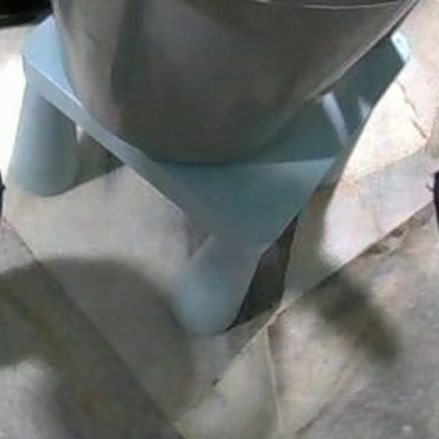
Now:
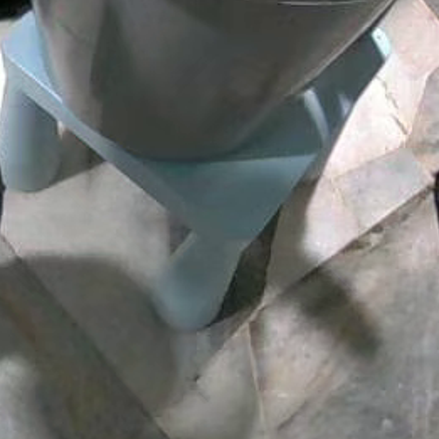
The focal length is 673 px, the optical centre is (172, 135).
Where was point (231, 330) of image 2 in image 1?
[250, 334]
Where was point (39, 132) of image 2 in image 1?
[59, 136]
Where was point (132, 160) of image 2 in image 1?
[151, 164]
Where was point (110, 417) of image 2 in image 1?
[128, 421]
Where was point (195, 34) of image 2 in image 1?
[217, 38]
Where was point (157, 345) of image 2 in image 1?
[175, 349]
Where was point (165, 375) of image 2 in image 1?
[184, 379]
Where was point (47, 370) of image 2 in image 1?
[66, 374]
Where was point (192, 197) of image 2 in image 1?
[211, 201]
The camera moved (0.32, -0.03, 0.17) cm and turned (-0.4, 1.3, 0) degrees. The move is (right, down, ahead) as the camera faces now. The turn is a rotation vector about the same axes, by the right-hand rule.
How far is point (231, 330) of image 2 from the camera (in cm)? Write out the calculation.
Match in image 1: (250, 334)
Lens distortion: small
Corrected for the turn = (250, 334) rotated by (0.4, -1.3, 0) degrees = (234, 328)
Disparity in x = 234 - 231 = 3 px, too small to triangulate
Depth ≈ 80.4 cm
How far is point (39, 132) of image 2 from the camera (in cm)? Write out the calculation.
Match in image 1: (59, 136)
Lens distortion: small
Corrected for the turn = (59, 136) rotated by (0.4, -1.3, 0) degrees = (43, 131)
Disparity in x = 43 - 39 = 4 px, too small to triangulate
Depth ≈ 74.0 cm
